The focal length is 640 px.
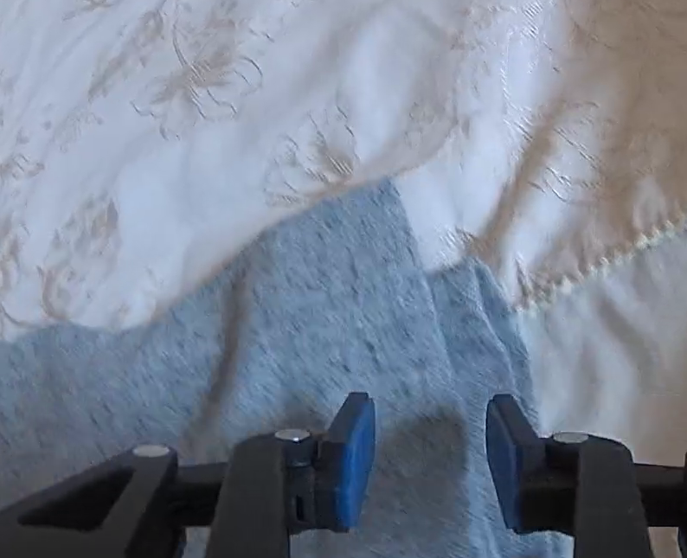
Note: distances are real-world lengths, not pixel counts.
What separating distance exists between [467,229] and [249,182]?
0.10 metres

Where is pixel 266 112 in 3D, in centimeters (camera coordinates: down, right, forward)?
(-7.1, -3.4, 27.3)

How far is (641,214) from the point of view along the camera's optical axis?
0.573 ft

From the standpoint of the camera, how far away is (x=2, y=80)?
39.5 cm

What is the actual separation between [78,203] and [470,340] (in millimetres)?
226

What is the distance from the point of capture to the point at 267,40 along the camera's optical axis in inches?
11.41

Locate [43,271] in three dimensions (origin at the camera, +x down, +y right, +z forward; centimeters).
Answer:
(-0.2, -15.2, 30.1)

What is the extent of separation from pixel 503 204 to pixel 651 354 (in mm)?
70

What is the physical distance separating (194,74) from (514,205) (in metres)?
0.18

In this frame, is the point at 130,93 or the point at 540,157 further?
the point at 130,93

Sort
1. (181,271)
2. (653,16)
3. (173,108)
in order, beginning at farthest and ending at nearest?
1. (173,108)
2. (181,271)
3. (653,16)

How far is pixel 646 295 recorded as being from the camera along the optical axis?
16.7cm

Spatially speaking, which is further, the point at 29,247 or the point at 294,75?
the point at 29,247

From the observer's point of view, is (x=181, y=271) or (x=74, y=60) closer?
(x=181, y=271)

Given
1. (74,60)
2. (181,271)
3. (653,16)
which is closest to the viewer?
(653,16)

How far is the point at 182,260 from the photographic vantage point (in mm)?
265

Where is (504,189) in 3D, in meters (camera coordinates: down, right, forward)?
(-0.029, 0.053, 0.207)

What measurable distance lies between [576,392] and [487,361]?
0.110 feet

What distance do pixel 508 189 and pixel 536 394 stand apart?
0.07 metres

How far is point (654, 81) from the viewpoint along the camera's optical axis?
0.605 feet

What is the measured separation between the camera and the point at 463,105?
0.23 metres

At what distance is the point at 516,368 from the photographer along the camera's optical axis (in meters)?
0.18

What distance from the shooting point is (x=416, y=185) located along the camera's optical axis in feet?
0.73
